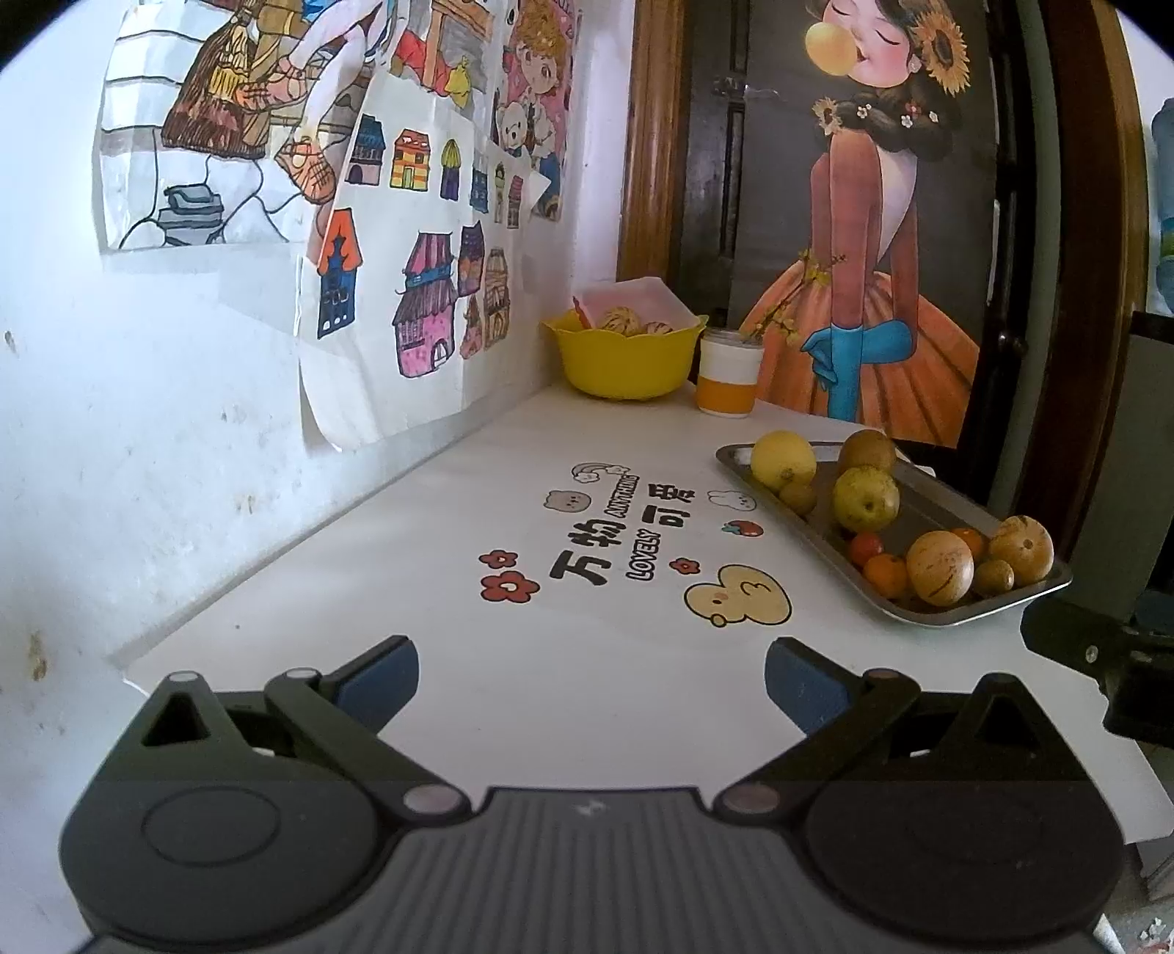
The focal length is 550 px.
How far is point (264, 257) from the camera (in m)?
0.224
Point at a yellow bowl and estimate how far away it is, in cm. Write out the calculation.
Location: (609, 365)
Opposite edges: (560, 353), (692, 360)
Size in pixels = √((692 − 560)² + (360 − 353)²) = 132 px
Real size ≈ 16.5 cm
Distance = focal length × real size ÷ size in pixels = 550 × 16.5 ÷ 132 = 68.8 cm
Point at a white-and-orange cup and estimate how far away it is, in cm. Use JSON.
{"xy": [727, 376], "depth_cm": 64.7}
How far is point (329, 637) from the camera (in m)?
0.222
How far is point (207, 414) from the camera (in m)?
0.213
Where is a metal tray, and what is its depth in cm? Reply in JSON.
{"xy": [931, 505], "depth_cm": 42.2}
